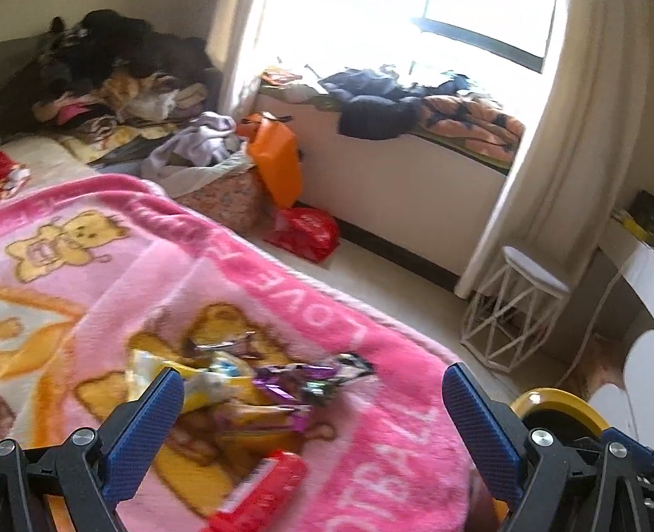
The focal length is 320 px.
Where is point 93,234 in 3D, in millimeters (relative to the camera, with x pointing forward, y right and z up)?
(406, -368, 55)

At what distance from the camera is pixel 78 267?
33.6 cm

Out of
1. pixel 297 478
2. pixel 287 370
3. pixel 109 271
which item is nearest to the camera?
pixel 297 478

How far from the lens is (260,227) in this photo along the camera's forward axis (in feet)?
5.102

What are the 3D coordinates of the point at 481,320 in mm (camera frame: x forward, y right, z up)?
(1263, 678, -227)

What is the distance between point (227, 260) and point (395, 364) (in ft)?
0.799

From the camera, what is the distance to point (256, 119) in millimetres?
1440

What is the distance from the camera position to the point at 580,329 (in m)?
1.132

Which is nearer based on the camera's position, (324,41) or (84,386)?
(84,386)

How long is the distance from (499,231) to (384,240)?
642 millimetres

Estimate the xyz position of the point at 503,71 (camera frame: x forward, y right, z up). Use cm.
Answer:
(152.4, 113.6, 125.2)

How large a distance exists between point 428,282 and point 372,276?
0.306m

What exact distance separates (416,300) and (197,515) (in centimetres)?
133.0

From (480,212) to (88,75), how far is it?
192.0cm

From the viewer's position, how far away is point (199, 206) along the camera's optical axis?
4.265 ft

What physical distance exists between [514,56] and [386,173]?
1293mm

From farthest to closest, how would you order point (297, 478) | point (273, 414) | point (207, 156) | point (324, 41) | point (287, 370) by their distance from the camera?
point (324, 41)
point (207, 156)
point (287, 370)
point (273, 414)
point (297, 478)

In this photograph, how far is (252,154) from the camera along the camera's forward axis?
132.6cm

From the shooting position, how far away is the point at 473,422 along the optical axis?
85mm

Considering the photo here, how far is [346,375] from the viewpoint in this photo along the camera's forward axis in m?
0.285

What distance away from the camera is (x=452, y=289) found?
1513 millimetres

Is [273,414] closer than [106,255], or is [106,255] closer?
[273,414]

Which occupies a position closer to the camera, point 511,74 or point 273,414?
point 273,414
